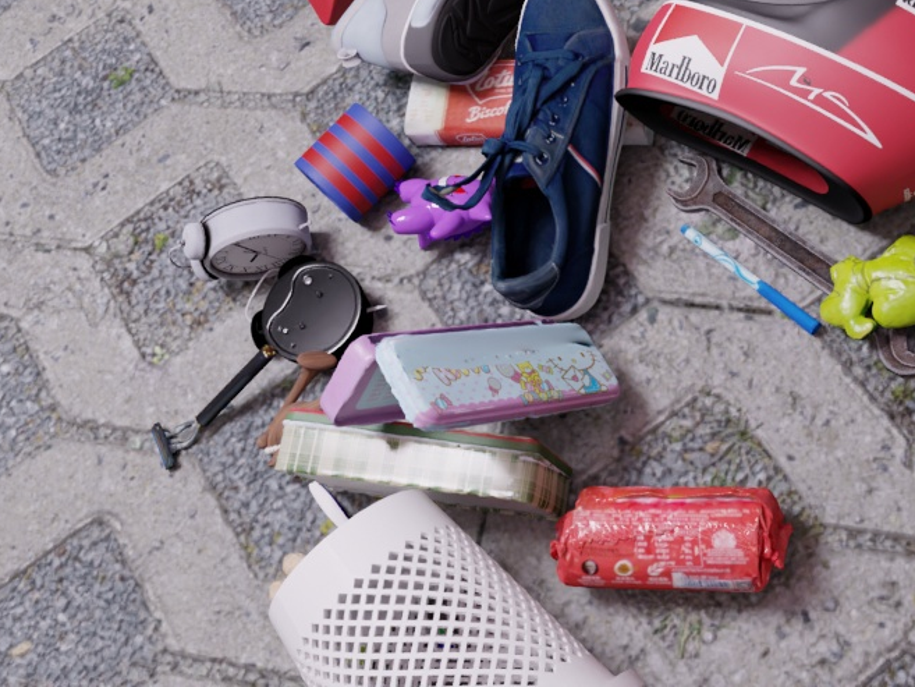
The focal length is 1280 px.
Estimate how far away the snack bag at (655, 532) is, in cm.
91.8
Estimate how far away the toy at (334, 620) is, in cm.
97.1
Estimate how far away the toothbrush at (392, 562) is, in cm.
99.2
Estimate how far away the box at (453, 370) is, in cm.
92.5
